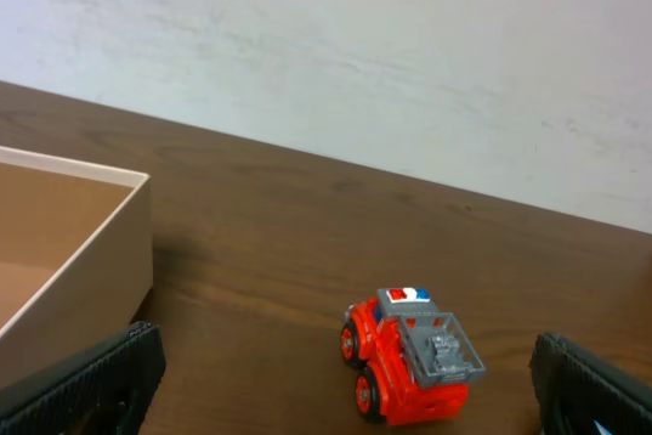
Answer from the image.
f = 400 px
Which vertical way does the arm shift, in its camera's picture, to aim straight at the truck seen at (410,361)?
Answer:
down
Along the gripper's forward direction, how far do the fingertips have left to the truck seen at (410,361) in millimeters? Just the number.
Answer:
101
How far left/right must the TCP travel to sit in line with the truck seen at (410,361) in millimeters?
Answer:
39 to the right
